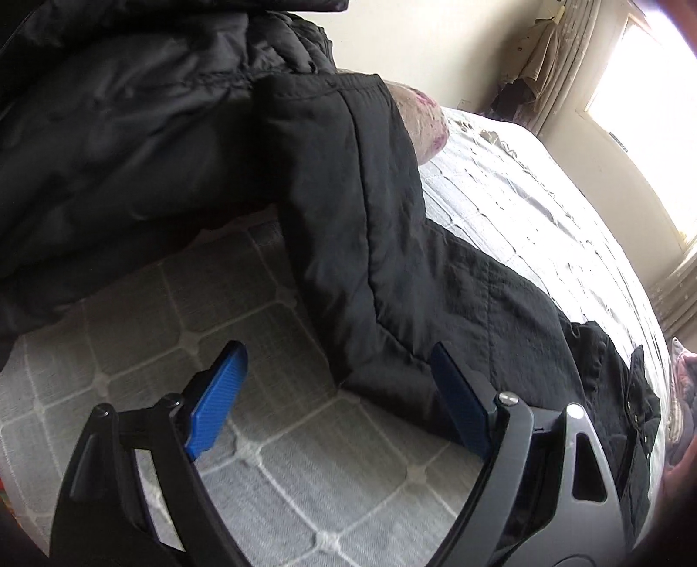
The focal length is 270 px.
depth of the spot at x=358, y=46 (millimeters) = 860
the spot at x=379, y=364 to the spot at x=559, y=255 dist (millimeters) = 441
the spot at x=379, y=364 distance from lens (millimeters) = 155
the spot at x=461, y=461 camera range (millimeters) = 147
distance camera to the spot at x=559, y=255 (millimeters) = 366
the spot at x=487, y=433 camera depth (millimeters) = 60
